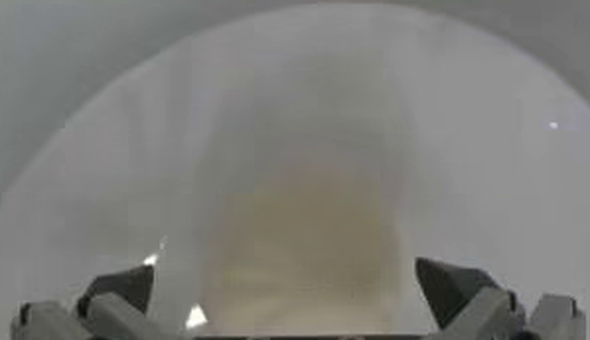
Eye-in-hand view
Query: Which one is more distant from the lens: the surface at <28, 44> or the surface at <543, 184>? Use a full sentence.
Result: Seen from the camera, of the surface at <28, 44> and the surface at <543, 184> the further one is the surface at <543, 184>.
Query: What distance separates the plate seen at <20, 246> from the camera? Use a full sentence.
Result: Measured from the camera, the plate seen at <20, 246> is 22.4 cm away.
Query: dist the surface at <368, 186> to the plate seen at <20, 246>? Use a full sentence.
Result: Measured point to point, the surface at <368, 186> and the plate seen at <20, 246> are 13.3 cm apart.
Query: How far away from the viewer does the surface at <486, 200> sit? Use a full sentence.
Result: Seen from the camera, the surface at <486, 200> lies at a depth of 27.9 cm.
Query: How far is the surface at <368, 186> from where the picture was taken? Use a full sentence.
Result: In this image, the depth of the surface at <368, 186> is roughly 26.5 cm.
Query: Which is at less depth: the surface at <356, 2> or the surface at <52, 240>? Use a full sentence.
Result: In the depth comparison of the surface at <356, 2> and the surface at <52, 240>, the closer one is the surface at <52, 240>.
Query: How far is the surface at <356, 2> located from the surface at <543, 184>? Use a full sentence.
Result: The Euclidean distance from the surface at <356, 2> to the surface at <543, 184> measures 11.0 cm.
